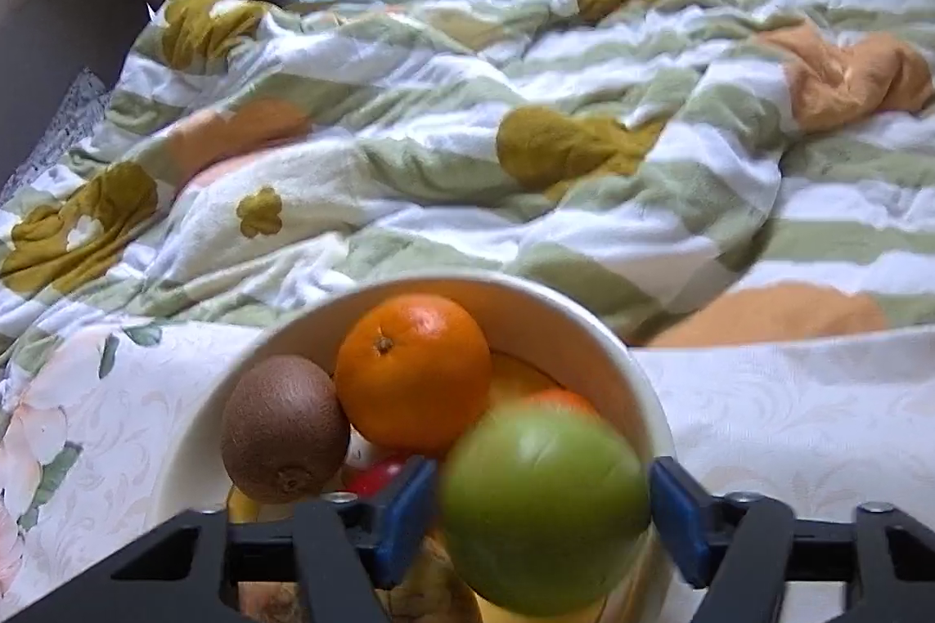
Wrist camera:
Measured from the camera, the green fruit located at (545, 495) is 4 inches away.
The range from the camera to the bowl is 9 inches.
